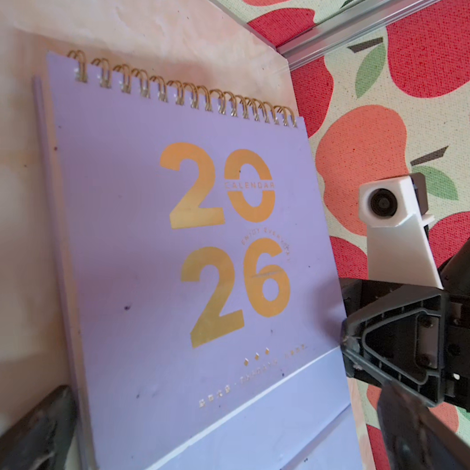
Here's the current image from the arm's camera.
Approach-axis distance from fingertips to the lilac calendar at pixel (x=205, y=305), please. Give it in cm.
Approx. 3.3cm.
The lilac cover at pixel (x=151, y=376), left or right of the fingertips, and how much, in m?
Left 0.024m.
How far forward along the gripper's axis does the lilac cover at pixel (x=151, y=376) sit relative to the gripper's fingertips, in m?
Approx. 0.007m.
